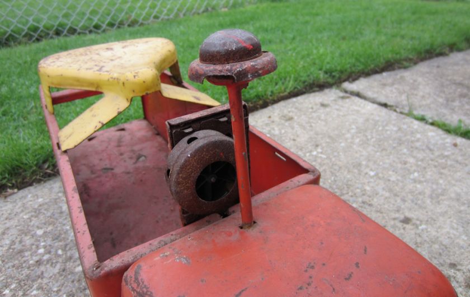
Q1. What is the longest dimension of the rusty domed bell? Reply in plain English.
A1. At its longest, the rusty domed bell measures roughly 7.3 centimetres.

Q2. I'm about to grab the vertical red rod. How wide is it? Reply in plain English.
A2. The breadth of the vertical red rod is about 1.1 centimetres.

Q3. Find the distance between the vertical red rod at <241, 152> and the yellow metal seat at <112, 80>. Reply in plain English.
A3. Straight-line distance, the vertical red rod at <241, 152> to the yellow metal seat at <112, 80>: 30.5 centimetres.

